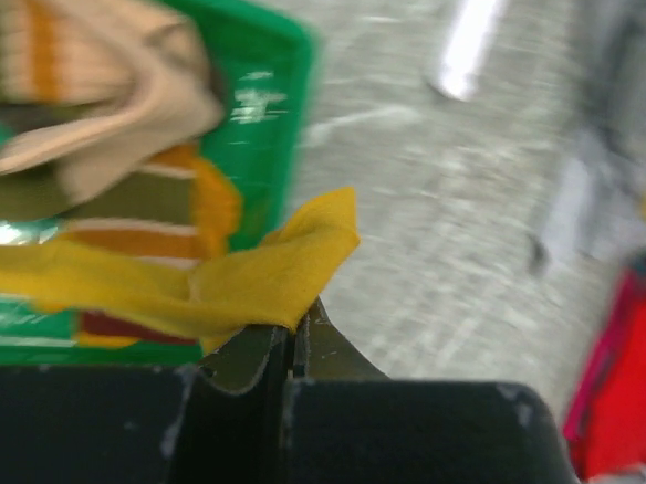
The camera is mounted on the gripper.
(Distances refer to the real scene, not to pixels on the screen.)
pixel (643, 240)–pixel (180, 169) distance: 57.0 cm
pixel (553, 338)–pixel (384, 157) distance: 32.8 cm
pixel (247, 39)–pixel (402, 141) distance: 16.1 cm
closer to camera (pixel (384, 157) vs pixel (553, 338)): pixel (384, 157)
